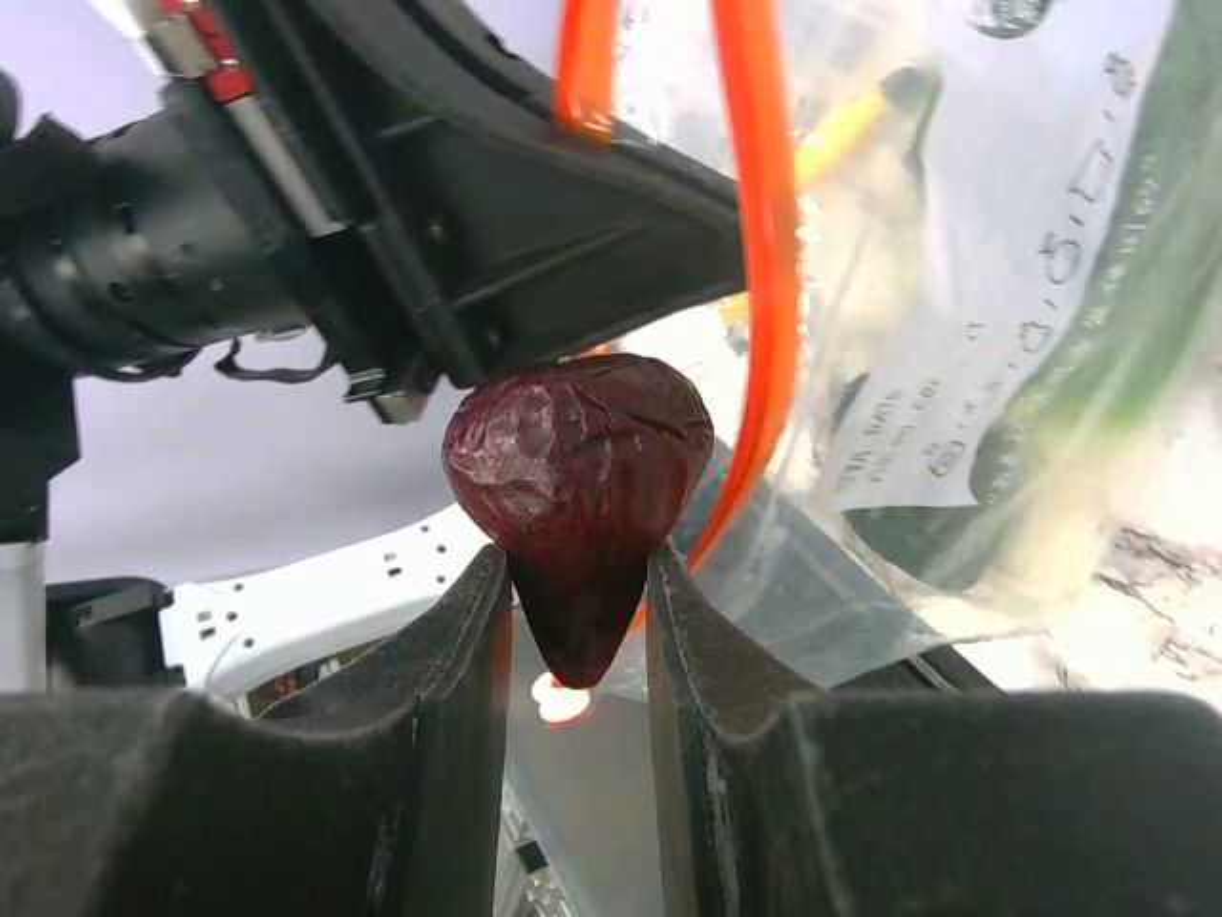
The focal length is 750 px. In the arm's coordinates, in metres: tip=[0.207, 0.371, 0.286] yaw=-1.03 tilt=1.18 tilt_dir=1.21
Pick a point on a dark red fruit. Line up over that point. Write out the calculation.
Dark red fruit: pixel (577, 461)
Where the gripper would land: (1158, 480)
Error right in the image ≈ 0.015 m, after correcting for the viewing angle (in raw pixels, the point is left of the landing spot)
Error up in the image ≈ 0.021 m
Image right, in the arm's axes = (cos(yaw), sin(yaw)) = (cos(-1.03), sin(-1.03)) = (0.515, -0.857)
Image up, in the arm's axes = (-sin(yaw), cos(yaw)) = (0.857, 0.515)
Move = error right · image right + error up · image up = 0.015 · (0.515, -0.857) + 0.021 · (0.857, 0.515) = (0.026, -0.002) m
Goal = tip + move = (0.207, 0.371) + (0.026, -0.002) = (0.233, 0.369) m
Distance to move = √(0.026² + (-0.002)²) = 0.026 m
Lined up already (within 0.02 m)? 0.026 ≥ 0.02, so no
